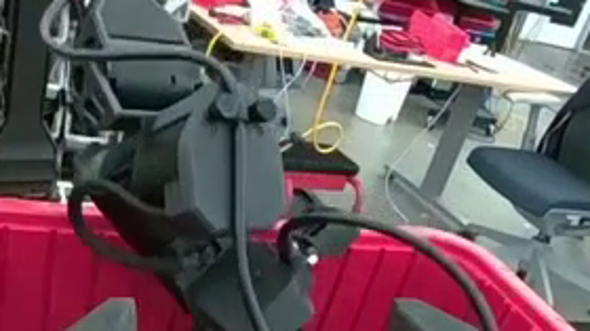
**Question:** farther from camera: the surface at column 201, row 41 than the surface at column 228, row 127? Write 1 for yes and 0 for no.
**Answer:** 1

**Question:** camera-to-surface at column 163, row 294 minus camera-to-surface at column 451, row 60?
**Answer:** About -2.31 m.

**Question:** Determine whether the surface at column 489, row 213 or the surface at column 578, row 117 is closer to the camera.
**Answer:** The surface at column 578, row 117 is closer.

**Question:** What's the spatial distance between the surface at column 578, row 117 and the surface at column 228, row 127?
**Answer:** Straight line: 2.71 m.

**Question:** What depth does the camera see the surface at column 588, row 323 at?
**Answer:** About 2.74 m.

